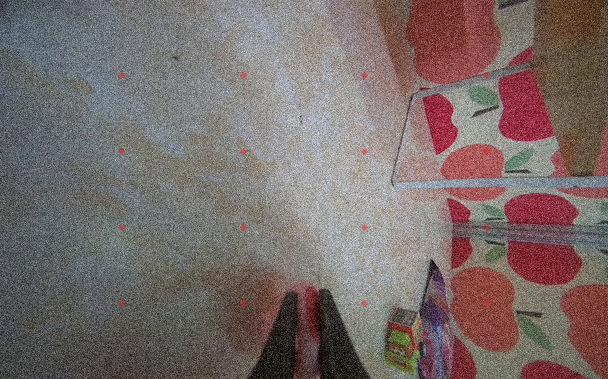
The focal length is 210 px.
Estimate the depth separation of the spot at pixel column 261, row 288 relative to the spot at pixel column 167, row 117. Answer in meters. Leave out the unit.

0.028

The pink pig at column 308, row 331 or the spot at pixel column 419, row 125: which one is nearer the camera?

pink pig at column 308, row 331

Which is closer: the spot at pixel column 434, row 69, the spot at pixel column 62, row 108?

spot at pixel column 62, row 108

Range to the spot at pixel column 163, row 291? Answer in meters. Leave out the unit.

0.081

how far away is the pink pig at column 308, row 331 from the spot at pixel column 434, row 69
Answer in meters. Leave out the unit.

0.495

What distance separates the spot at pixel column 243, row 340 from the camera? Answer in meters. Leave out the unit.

0.104

